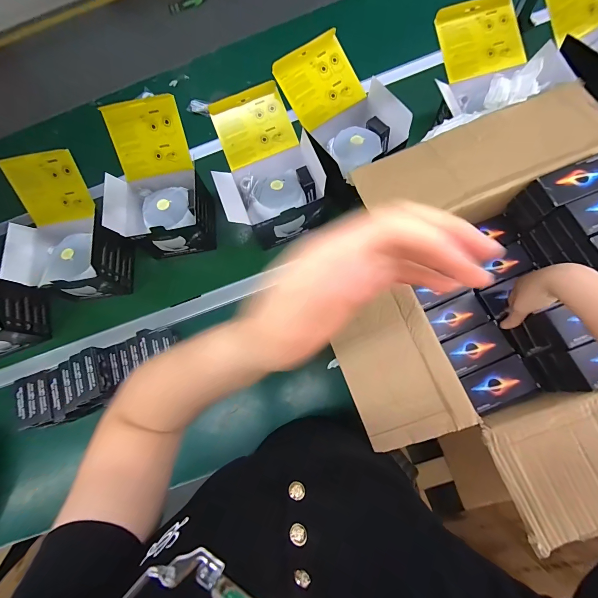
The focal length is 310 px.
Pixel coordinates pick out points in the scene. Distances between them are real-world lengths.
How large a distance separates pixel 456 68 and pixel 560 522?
0.82 metres

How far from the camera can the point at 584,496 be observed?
40.1 centimetres

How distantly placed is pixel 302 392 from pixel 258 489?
0.47 meters

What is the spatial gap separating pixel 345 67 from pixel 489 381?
67.9 cm

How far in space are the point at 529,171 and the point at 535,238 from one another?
0.11 meters

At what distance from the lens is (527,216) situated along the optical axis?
0.53 m

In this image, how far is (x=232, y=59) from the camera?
38.46 inches

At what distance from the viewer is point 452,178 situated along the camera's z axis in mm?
521

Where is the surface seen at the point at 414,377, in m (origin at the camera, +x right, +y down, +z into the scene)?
(0.159, 0.108, 0.444)

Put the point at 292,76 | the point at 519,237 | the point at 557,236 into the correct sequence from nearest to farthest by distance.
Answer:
the point at 557,236, the point at 519,237, the point at 292,76

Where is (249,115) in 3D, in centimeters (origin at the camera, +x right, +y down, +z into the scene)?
(-11.1, -40.2, 67.2)

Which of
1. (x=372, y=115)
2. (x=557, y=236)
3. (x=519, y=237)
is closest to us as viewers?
(x=557, y=236)

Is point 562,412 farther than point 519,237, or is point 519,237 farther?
point 519,237

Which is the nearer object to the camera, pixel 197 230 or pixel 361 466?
pixel 361 466

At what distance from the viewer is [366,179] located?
1.725ft

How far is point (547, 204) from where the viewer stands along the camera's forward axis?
0.48m

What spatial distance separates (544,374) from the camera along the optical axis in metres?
0.48

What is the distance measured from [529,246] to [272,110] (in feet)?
1.89

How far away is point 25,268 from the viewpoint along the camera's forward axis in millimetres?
662

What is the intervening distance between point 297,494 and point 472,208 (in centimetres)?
47.8

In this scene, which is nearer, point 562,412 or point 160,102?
point 562,412

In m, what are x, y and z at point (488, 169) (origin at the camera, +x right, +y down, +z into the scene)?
(0.303, -0.209, 0.513)

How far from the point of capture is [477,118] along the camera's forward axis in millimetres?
538
